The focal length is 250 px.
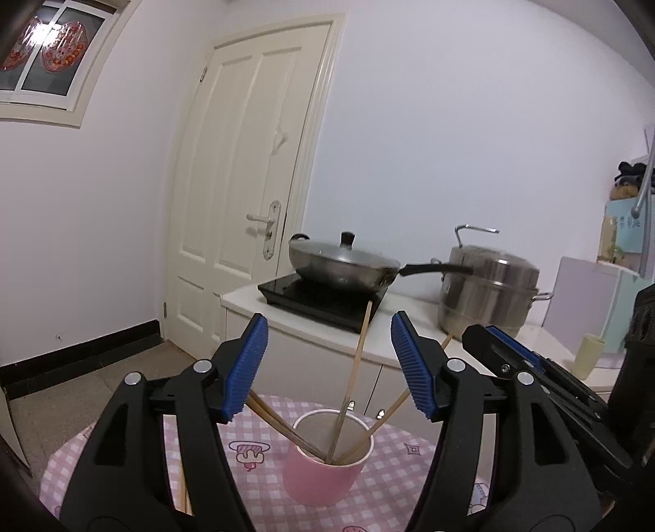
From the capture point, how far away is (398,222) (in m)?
0.900

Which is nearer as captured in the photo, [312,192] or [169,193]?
[312,192]

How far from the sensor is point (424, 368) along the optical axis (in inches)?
3.08

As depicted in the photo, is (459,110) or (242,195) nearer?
(459,110)

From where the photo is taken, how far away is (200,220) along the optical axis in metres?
1.209

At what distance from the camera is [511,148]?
730 mm

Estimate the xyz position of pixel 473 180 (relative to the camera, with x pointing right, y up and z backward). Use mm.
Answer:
(527, 267, -797)

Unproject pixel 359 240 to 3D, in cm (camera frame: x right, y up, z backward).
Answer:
(11.3, 4.8, -95.2)

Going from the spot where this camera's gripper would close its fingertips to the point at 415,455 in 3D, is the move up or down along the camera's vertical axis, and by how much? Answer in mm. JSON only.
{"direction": "down", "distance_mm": 260}

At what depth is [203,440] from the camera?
0.045m

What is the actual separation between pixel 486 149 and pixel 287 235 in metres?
0.869

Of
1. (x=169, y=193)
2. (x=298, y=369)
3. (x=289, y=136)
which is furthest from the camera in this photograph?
(x=169, y=193)

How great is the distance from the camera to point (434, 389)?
0.068 meters

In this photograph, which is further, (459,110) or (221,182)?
(221,182)

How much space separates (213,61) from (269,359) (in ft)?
5.563

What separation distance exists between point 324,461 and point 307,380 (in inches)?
12.22

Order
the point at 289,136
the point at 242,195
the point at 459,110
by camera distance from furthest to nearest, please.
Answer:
1. the point at 242,195
2. the point at 289,136
3. the point at 459,110

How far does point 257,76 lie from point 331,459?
146.7 cm

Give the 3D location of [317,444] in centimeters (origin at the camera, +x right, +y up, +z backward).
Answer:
(-1.3, -20.9, -21.9)

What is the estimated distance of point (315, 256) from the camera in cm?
60.7

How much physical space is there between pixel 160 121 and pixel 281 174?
0.923 m

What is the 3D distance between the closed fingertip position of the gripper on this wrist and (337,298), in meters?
0.507

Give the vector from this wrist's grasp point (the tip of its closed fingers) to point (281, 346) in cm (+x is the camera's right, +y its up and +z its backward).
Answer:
(-10.4, -16.6, -38.6)

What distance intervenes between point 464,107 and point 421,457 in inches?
42.78

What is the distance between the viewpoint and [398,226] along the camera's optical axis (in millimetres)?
900

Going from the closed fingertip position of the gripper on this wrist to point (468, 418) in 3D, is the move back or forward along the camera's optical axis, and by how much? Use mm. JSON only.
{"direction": "back", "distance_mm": 80}

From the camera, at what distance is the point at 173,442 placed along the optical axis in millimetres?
208
